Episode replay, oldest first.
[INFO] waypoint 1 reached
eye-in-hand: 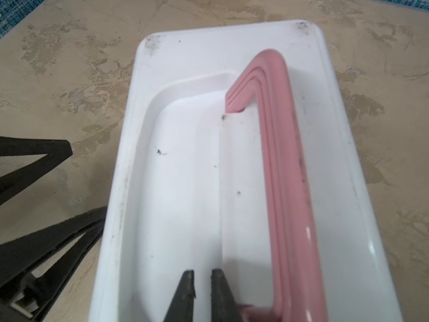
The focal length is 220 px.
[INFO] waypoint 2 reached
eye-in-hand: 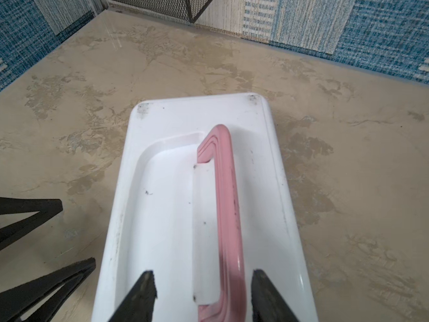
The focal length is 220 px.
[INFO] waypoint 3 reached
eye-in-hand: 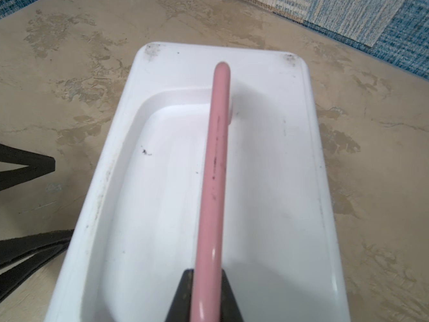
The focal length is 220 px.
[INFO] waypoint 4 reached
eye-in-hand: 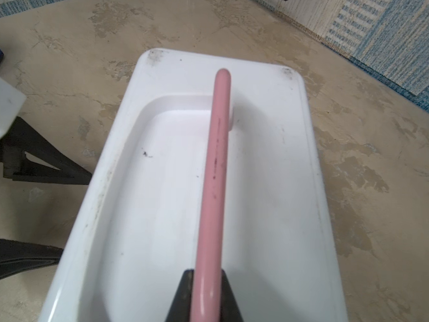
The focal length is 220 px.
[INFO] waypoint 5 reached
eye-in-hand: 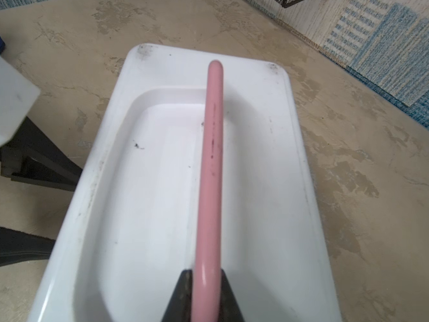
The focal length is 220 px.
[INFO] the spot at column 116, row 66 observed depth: 35.1 cm
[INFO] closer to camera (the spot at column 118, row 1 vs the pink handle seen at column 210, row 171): the pink handle seen at column 210, row 171
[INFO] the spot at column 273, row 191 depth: 12.6 cm
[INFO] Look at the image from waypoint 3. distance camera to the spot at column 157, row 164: 13.8 cm
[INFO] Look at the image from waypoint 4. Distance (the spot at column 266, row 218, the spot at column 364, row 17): 46.8 cm
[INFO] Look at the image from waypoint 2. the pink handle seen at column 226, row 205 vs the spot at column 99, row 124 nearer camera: the pink handle seen at column 226, row 205
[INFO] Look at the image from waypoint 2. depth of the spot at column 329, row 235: 27.2 cm
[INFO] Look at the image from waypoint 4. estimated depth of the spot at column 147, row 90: 15.3 cm
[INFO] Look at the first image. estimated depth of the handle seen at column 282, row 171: 8.4 cm
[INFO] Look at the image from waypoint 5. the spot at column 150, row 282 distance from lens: 10.4 cm
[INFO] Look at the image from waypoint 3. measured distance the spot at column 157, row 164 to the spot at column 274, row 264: 8.6 cm
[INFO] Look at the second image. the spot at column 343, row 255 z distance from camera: 26.1 cm
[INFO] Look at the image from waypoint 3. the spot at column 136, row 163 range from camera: 13.7 cm
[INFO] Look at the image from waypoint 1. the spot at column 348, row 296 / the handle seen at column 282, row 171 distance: 5.7 cm
